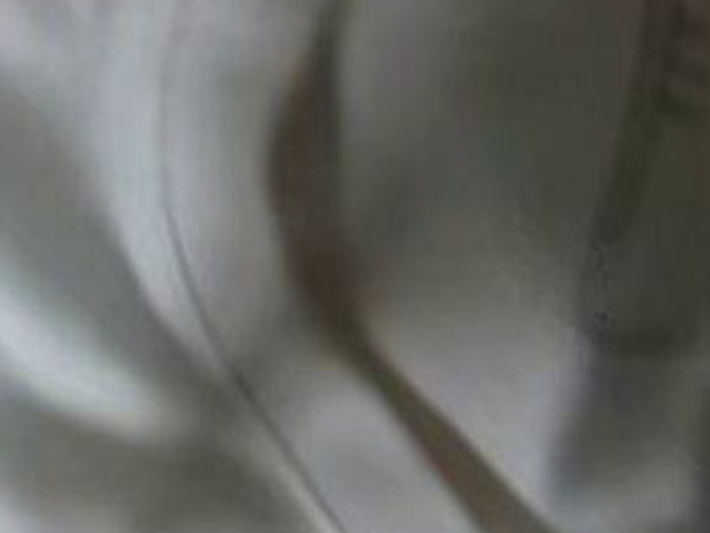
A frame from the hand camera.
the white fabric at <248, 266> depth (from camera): 15 centimeters
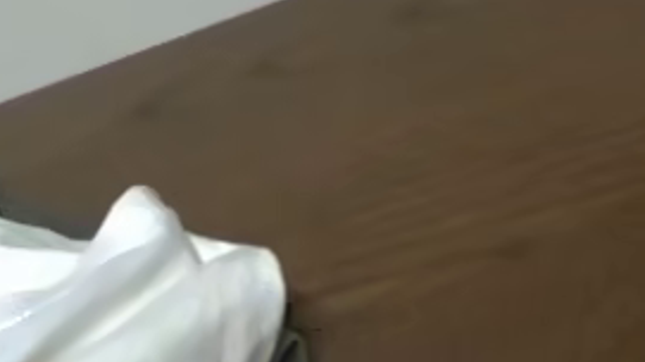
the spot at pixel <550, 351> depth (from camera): 29 centimeters
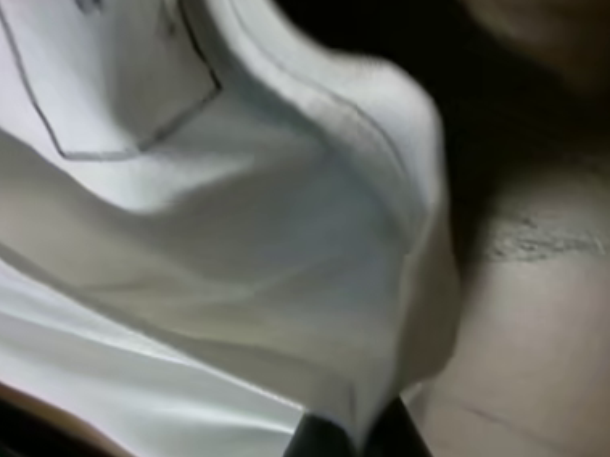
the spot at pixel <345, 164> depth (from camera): 11 centimeters
